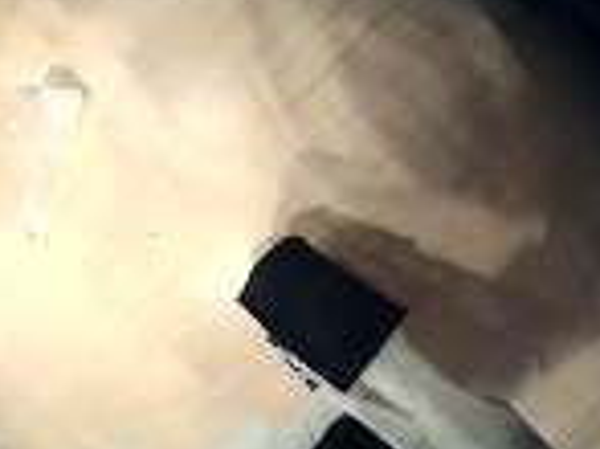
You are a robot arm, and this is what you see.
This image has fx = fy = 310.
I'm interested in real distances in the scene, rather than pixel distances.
Operator: How far is it from the point at (148, 287) over to the point at (348, 255)? Round it.
Robot: Looks like 5 centimetres.
Operator: How far into the scene is the point at (104, 112), counting from the camera? Round it.
Robot: Approximately 6 centimetres.
Operator: Is the point at (46, 75) in excess of 3.9 centimetres from the lens?
Robot: Yes.
Operator: Depth to the point at (128, 169), please. Round it.
Robot: Somewhere near 6 centimetres.
Operator: I want to know how far the point at (148, 287) is from the camera. Round it.
Robot: Around 7 centimetres.
Operator: Say the depth of the point at (108, 393). Round it.
Robot: Around 9 centimetres.
Operator: Looking at this photo, what's the depth of the point at (291, 218)? Round it.
Robot: Roughly 7 centimetres.
Operator: The point at (348, 255) is how far from the camera? Round it.
Robot: 7 centimetres from the camera.
